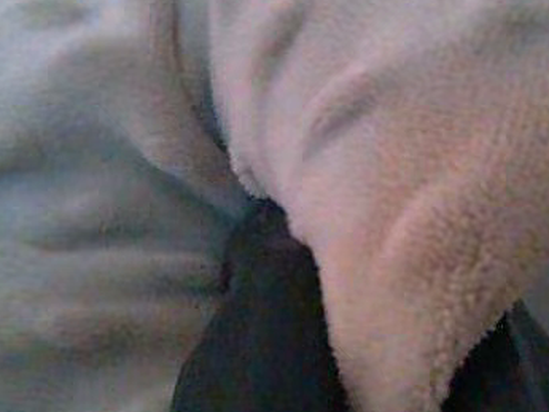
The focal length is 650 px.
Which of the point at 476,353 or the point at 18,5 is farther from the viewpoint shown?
the point at 18,5

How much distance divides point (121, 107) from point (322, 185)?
0.044 m

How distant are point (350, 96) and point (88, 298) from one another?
0.149 ft

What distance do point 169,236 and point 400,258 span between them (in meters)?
0.046

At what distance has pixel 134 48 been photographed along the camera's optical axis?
0.329ft

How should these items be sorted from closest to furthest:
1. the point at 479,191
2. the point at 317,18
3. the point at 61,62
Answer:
the point at 479,191 < the point at 317,18 < the point at 61,62

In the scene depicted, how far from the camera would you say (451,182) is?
58mm

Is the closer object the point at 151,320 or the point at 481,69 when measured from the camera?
the point at 481,69

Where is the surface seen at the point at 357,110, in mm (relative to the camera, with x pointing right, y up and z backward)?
(9, 10, -66)

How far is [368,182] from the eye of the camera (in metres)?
0.062

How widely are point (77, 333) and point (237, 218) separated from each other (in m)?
0.027

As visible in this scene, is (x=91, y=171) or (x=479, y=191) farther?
(x=91, y=171)

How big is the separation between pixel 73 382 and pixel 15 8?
6.6cm

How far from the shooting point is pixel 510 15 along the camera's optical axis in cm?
6.3

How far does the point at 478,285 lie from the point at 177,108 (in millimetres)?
59

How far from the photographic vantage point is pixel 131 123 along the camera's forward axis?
98 mm

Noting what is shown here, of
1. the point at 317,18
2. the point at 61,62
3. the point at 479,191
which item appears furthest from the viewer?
the point at 61,62

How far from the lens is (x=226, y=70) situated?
9.3 cm

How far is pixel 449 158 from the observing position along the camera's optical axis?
0.059 m

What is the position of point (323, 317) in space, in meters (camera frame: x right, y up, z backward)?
(0.005, -0.011, -0.063)

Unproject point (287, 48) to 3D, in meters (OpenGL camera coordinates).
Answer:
(0.002, 0.020, -0.081)

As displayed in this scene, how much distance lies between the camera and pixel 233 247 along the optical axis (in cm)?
8.0

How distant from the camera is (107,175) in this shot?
0.317 feet
